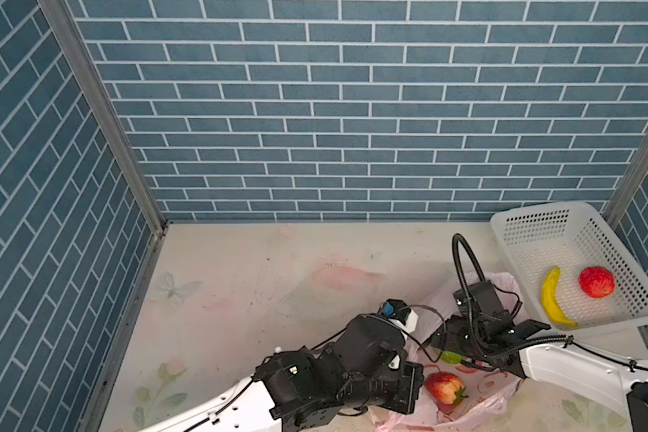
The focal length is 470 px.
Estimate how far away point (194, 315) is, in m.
1.077
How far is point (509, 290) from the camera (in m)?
0.834
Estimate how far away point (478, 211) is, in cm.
125.6
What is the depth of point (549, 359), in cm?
61.5
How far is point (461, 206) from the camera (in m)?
1.248
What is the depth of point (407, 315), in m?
0.669
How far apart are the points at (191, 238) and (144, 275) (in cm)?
14.6
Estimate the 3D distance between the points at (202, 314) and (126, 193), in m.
0.353
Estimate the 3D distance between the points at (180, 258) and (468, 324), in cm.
77.4
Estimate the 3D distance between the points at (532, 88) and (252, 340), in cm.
79.6
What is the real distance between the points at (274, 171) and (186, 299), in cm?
36.8
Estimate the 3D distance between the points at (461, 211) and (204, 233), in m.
0.678
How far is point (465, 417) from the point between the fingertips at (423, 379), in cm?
9.0
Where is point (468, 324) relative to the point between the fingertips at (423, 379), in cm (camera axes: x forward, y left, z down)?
0.9, -7.2, -8.3
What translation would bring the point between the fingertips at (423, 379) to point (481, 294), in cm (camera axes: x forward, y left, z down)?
0.6, -9.0, -13.0
